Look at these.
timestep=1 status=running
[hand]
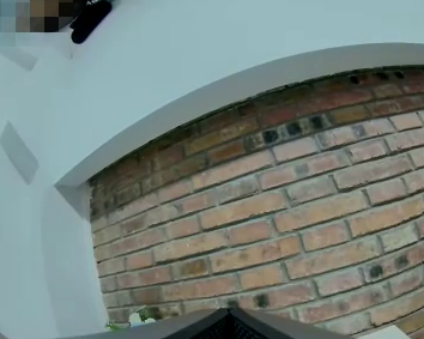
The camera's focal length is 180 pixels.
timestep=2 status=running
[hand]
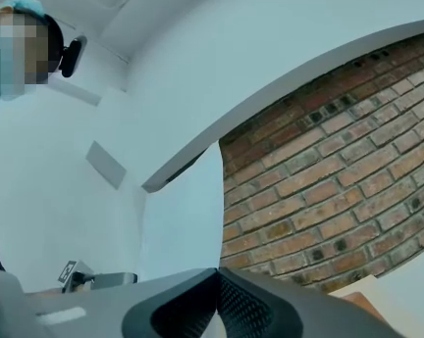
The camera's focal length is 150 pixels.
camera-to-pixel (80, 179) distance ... 0.586 m.
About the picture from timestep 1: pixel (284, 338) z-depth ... 0.046 m.
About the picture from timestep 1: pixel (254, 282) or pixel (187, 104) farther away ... Pixel (187, 104).
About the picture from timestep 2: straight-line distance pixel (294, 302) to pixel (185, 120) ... 0.613 m.
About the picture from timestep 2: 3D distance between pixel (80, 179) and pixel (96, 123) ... 0.364 m.
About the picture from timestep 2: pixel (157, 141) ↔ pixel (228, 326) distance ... 0.679 m.
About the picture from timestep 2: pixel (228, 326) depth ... 0.066 m.
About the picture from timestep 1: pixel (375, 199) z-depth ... 0.337 m.
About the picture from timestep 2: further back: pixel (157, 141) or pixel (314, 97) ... Pixel (157, 141).
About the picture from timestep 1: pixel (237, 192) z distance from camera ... 0.472 m.
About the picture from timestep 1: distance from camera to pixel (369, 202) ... 0.341 m.
